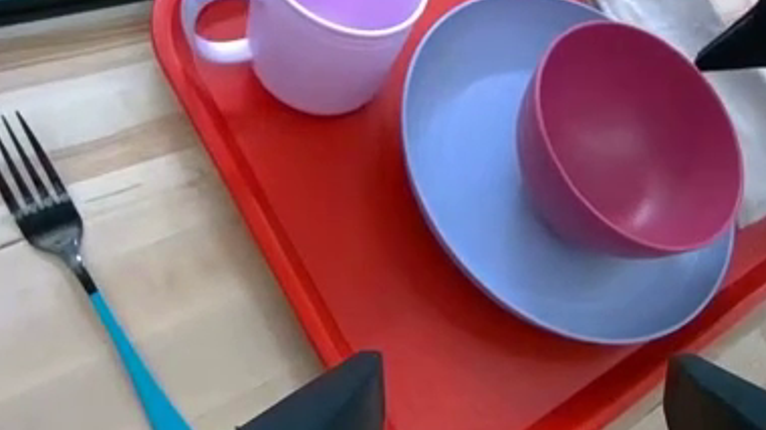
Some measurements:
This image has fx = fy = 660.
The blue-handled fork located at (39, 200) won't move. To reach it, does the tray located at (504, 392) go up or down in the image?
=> up
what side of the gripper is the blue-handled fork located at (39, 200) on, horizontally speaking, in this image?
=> left
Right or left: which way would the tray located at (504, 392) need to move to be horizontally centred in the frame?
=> left
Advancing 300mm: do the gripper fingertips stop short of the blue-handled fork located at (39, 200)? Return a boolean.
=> false
